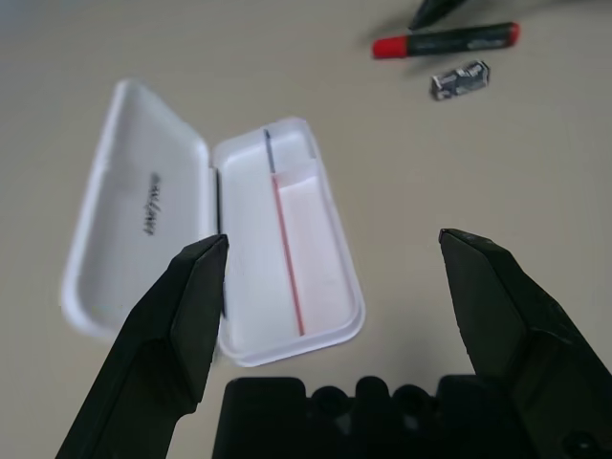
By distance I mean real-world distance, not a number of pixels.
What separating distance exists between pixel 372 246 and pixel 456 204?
0.062 meters

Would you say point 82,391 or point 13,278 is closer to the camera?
point 82,391

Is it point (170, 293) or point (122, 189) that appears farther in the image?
point (122, 189)

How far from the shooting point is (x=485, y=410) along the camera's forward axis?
0.198 feet

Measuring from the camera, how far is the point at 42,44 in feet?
2.222

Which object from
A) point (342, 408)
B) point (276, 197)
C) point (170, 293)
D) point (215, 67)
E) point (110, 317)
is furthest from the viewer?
point (215, 67)

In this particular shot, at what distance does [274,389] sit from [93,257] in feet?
0.505

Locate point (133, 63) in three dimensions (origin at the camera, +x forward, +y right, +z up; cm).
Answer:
(52.0, -24.0, 23.2)

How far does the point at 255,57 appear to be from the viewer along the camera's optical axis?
436 mm

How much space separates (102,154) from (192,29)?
1.300ft

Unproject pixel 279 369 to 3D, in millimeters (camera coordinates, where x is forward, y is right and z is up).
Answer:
(208, -15, -77)

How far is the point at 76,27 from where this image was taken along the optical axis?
690mm

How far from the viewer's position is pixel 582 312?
0.188 meters

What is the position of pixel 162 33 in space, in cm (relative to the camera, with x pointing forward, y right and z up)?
(55.9, -21.5, 29.4)

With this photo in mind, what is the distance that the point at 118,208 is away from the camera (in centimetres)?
21.4

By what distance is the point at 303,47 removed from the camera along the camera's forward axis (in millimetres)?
423

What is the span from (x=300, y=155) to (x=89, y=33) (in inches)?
22.48

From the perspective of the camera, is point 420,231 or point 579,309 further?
point 420,231

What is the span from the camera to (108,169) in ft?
0.726

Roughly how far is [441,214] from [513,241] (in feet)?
0.147

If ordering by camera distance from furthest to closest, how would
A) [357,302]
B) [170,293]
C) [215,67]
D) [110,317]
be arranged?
[215,67], [357,302], [110,317], [170,293]

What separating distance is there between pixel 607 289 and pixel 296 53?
1.188 ft

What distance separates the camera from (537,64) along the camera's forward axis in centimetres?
30.5
